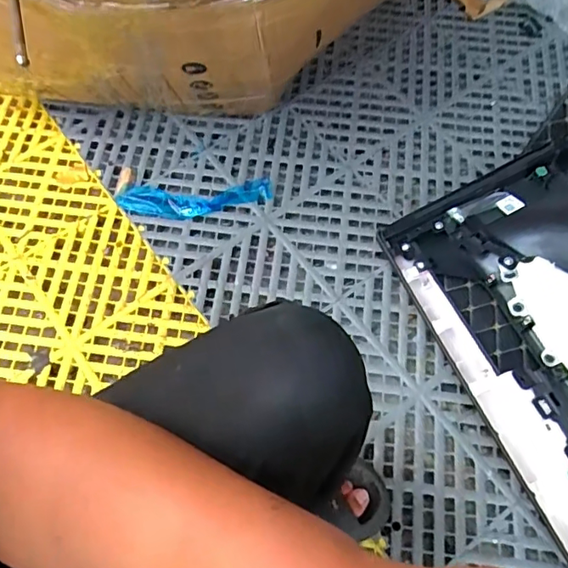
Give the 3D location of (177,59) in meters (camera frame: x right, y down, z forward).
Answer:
(-0.158, -0.333, 0.790)

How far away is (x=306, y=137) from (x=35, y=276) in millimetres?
586

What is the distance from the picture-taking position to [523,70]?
119.5 cm

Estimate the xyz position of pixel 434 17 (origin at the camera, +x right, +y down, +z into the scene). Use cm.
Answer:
(35.2, -62.5, 127.2)

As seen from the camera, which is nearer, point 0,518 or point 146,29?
point 0,518

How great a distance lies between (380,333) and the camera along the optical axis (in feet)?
2.94

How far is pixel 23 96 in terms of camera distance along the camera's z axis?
1048 mm

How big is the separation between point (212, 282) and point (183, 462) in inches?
26.19

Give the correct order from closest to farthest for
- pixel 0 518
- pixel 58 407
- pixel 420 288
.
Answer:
pixel 0 518 < pixel 58 407 < pixel 420 288

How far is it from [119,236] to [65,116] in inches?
13.51

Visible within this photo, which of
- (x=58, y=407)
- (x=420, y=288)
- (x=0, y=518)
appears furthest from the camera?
(x=420, y=288)

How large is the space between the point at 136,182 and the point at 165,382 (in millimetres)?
754

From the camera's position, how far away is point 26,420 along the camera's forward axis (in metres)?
0.28

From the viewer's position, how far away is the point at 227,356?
0.34 m

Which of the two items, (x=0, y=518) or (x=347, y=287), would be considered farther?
(x=347, y=287)

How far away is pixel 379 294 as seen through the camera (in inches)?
36.59

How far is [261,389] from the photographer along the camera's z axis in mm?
313

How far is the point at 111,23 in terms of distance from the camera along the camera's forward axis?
2.341 feet

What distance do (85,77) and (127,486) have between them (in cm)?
80.4

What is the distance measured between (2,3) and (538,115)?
39.75 inches

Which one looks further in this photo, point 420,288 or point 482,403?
point 420,288

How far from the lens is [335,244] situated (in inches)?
38.13

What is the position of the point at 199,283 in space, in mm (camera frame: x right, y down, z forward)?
(-147, -1, 921)
